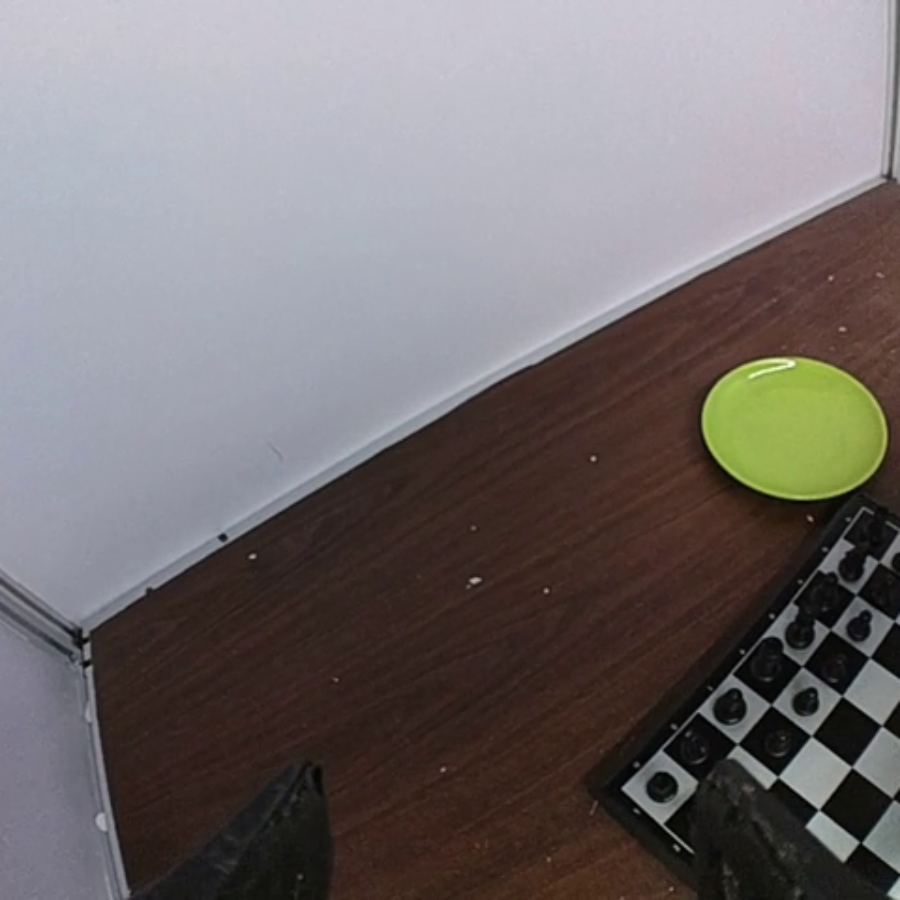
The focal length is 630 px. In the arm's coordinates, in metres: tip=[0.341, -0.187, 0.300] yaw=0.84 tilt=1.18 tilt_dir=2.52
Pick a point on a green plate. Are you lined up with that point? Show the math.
Green plate: pixel (794, 428)
Where the gripper would land if it went straight down: (635, 894)
Gap right in the picture ~ 0.163 m
Gap up in the picture ~ 0.320 m
Picture right, in the arm's axes = (cos(yaw), sin(yaw)) = (cos(0.84), sin(0.84)) = (0.667, 0.745)
Picture up, in the arm's axes = (-sin(yaw), cos(yaw)) = (-0.745, 0.667)
Move = gap right * picture right + gap up * picture up = 0.163 * (0.667, 0.745) + 0.320 * (-0.745, 0.667) = (-0.130, 0.335) m
Target = tip + move = (0.341, -0.187) + (-0.130, 0.335) = (0.211, 0.148) m
Length of the move = sqrt((-0.130)**2 + 0.335**2) = 0.359 m
Lined up (within 0.02 m)? 0.359 >= 0.02, so no
